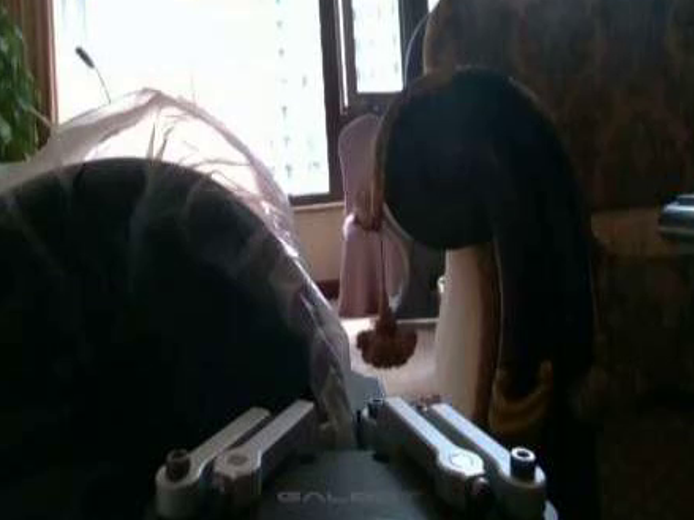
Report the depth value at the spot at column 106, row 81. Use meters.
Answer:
The z-distance from the camera to the spot at column 106, row 81 is 3.457 m.
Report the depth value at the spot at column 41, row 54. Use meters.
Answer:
The z-distance from the camera to the spot at column 41, row 54 is 3.446 m.
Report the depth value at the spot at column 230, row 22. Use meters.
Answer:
The z-distance from the camera to the spot at column 230, row 22 is 3.556 m.
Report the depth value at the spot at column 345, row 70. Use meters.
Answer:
The z-distance from the camera to the spot at column 345, row 70 is 3.372 m.
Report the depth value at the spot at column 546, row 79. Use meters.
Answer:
The z-distance from the camera to the spot at column 546, row 79 is 1.290 m.
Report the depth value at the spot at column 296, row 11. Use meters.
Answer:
The z-distance from the camera to the spot at column 296, row 11 is 3.518 m.
